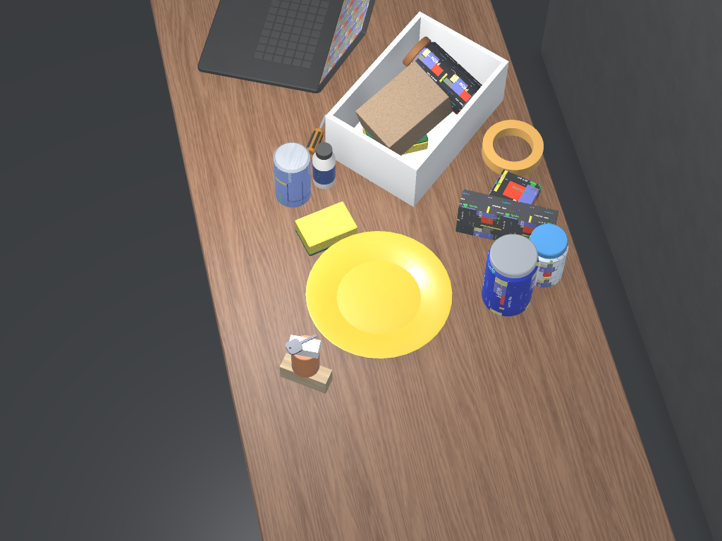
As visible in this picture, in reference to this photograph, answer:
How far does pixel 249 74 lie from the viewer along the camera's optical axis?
3.100m

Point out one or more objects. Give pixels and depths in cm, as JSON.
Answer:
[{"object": "bottle", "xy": [323, 166], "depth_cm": 292.3}, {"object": "screwdriver", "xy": [316, 138], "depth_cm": 301.6}]

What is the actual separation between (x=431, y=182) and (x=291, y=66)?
0.373 m

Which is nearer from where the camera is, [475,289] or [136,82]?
[475,289]

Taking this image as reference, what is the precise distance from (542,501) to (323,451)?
1.224ft

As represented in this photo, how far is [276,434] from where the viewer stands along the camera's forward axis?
107.58 inches

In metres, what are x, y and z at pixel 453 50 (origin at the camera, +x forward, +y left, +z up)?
(3.054, -0.175, 0.415)

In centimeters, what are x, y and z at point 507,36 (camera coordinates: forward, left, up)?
(408.3, -36.9, 59.1)

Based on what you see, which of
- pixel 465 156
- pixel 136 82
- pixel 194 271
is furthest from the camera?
pixel 136 82

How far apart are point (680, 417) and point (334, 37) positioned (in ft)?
3.677

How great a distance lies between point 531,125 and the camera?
303.4 cm

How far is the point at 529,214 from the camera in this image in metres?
2.860

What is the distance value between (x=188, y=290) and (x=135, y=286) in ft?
0.399

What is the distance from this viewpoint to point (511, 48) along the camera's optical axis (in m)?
4.064

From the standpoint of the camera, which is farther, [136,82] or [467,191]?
[136,82]

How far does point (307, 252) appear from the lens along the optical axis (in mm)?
2911

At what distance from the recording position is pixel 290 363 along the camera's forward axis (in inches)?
108.66

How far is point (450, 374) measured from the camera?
279.5cm
